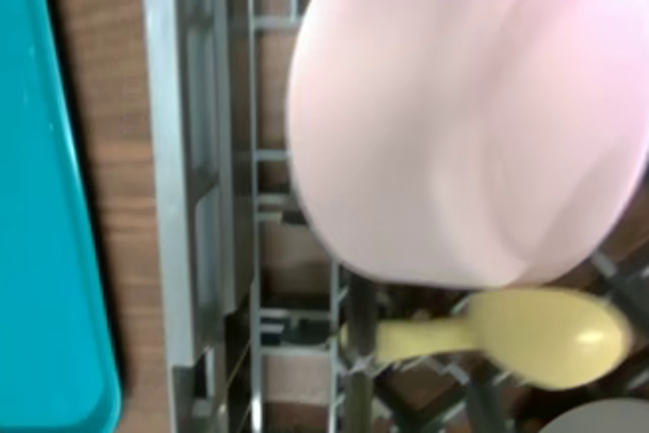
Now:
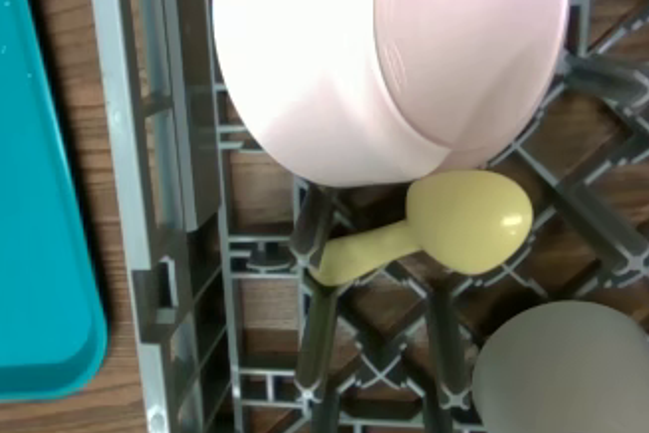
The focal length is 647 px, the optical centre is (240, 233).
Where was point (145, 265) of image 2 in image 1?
[189, 359]
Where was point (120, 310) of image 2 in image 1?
[135, 375]
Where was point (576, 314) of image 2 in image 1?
[633, 415]
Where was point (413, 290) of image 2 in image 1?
[453, 375]
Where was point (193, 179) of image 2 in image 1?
[234, 257]
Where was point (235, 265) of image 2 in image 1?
[265, 340]
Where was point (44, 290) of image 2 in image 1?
[54, 351]
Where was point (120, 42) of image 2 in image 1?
[177, 124]
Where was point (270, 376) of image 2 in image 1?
out of view
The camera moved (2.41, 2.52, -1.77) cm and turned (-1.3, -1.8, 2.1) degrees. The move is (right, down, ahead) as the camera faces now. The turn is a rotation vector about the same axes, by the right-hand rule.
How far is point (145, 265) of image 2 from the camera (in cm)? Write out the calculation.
Same point in image 1: (189, 359)
Lens distortion: small
Corrected for the turn = (189, 359) rotated by (1.3, 1.8, -2.1) degrees = (214, 345)
Shift in y = 345 - 265 = 80 px
Pixels from centre = 345 - 233 = 112 px
Depth = (focal length × move down - pixels from centre × move ahead) / shift = (647 × 2.52 - 112 × (-1.77)) / 80 = (1630.44 - (-198.24)) / 80 = 1828.68 / 80 = 22.9 cm
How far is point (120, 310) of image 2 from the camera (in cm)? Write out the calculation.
Same point in image 1: (135, 375)
Lens distortion: small
Corrected for the turn = (135, 375) rotated by (1.3, 1.8, -2.1) degrees = (161, 362)
Shift in y = 362 - 310 = 52 px
Pixels from centre = 362 - 233 = 129 px
Depth = (focal length × move down - pixels from centre × move ahead) / shift = (647 × 2.52 - 129 × (-1.77)) / 52 = (1630.44 - (-228.33)) / 52 = 1858.77 / 52 = 35.7 cm
